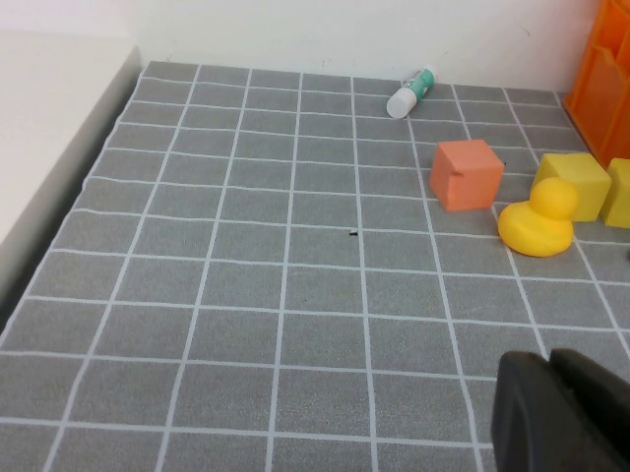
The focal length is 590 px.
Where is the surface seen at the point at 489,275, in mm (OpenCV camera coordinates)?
(124, 23, 412)

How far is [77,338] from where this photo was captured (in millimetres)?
351

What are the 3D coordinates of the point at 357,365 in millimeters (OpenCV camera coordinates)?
(28, 72, 346)

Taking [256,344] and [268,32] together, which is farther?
[268,32]

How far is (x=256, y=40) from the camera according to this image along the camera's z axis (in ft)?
2.023

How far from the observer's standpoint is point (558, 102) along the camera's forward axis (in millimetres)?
622

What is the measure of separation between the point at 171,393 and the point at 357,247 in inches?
6.68

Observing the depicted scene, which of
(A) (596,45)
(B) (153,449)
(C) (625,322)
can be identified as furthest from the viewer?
(A) (596,45)

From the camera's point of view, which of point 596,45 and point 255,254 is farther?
point 596,45

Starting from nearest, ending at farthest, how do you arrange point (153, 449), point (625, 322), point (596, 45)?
point (153, 449) → point (625, 322) → point (596, 45)

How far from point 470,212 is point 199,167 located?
22.2 centimetres

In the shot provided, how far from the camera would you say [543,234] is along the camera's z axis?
42.0cm

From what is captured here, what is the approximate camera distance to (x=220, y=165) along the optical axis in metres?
0.497

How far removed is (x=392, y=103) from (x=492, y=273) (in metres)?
0.230

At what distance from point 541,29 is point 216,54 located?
0.331m

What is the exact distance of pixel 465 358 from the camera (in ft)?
1.164

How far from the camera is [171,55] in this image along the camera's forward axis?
2.082 feet

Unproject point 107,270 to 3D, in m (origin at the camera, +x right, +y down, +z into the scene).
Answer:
(-0.134, 0.019, 0.395)

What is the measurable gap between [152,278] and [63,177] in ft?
0.476

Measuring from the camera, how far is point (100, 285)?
0.385 m

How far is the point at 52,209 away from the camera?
1.495 feet

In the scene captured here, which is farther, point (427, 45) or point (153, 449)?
point (427, 45)

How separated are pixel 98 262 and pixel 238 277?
0.095 m
